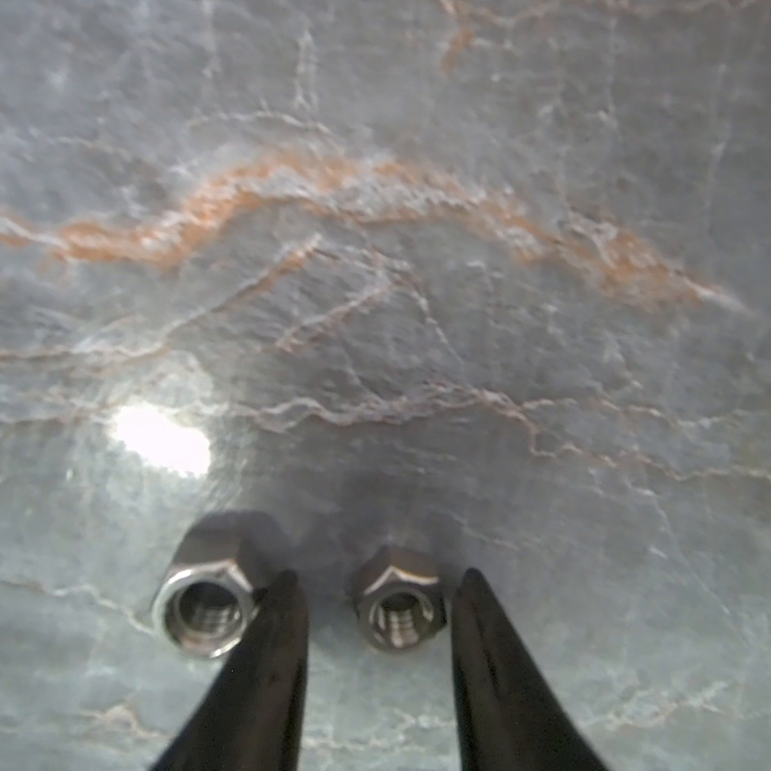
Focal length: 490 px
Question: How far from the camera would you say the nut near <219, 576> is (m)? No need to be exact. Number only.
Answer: 0.09

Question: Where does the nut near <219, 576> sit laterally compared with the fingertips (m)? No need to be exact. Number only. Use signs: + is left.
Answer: 0.03

